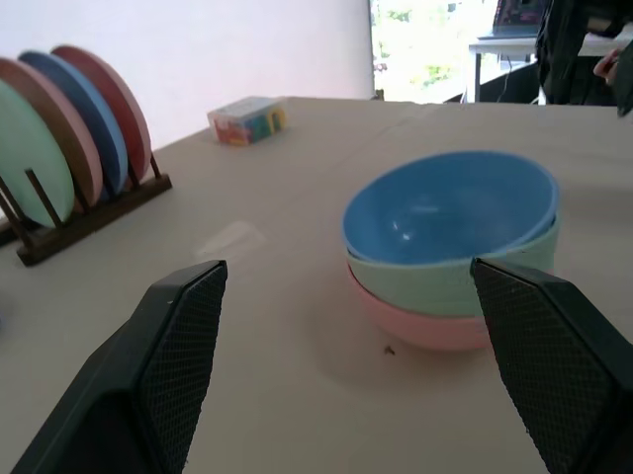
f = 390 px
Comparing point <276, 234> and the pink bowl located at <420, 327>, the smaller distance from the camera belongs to the pink bowl located at <420, 327>.
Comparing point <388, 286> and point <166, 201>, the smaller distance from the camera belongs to point <388, 286>.
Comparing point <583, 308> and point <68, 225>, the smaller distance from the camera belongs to point <583, 308>.
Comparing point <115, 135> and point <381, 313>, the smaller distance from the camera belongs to point <381, 313>.
